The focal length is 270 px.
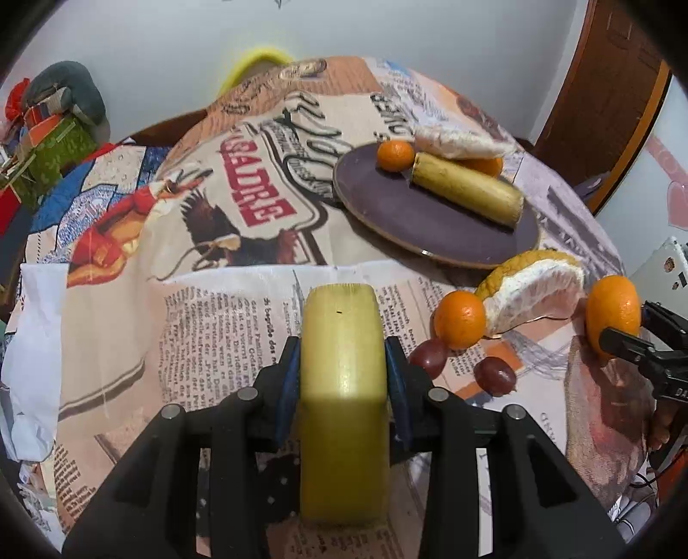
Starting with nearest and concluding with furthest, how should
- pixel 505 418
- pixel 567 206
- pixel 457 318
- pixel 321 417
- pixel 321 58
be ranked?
pixel 505 418
pixel 321 417
pixel 457 318
pixel 567 206
pixel 321 58

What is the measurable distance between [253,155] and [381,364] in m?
0.215

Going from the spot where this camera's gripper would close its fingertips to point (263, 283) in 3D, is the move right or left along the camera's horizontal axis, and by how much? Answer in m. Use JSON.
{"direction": "left", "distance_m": 0.047}

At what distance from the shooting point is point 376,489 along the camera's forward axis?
3.04 inches

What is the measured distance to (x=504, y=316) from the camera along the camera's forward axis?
143 mm

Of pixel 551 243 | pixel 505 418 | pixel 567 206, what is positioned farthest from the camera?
pixel 567 206

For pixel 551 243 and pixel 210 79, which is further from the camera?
pixel 210 79

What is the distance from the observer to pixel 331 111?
322mm

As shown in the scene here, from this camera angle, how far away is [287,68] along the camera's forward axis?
0.411 meters

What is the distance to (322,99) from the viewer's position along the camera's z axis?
0.335 m

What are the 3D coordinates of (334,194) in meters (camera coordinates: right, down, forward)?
(-0.009, -0.067, 0.207)

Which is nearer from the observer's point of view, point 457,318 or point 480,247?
point 457,318

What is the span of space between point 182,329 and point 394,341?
113 mm

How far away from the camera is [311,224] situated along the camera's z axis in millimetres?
179

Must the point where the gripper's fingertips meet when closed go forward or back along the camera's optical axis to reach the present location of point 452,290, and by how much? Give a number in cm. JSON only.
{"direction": "forward", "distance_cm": 3.8}

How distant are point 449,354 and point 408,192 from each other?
5.62 inches

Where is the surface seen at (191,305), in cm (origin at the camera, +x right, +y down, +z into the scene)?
(-8.7, 1.6, 13.2)

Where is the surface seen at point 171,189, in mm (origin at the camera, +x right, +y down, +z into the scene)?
(-162, -83, 199)

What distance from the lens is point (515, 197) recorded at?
0.181m

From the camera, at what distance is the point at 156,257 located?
149mm

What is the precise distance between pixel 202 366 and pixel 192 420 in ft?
0.182

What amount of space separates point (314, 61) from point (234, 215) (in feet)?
1.496

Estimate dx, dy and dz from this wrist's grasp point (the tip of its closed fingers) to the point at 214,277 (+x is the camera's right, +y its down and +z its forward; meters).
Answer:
(-0.076, -0.035, 0.011)

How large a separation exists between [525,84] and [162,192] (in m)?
2.245

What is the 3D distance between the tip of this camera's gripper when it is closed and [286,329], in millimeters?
33

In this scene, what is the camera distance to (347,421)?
0.288 ft

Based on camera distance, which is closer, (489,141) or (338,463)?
(338,463)
